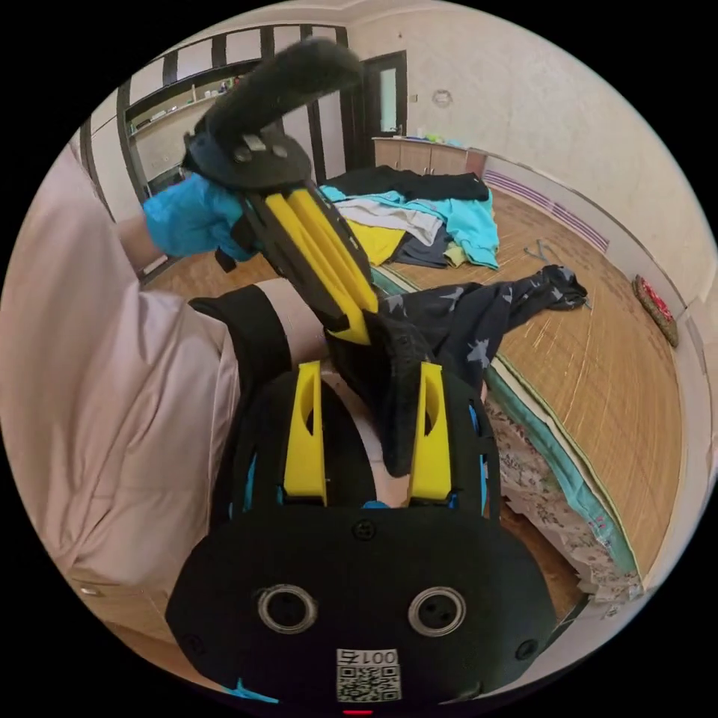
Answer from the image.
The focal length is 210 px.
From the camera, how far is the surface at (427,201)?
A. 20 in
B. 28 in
A.
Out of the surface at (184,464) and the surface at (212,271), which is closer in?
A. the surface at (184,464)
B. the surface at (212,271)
A.
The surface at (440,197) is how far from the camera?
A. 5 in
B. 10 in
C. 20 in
C.
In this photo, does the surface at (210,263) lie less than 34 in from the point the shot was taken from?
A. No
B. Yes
A.
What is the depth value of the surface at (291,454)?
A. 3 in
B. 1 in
A.
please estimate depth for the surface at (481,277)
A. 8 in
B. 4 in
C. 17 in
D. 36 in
C.
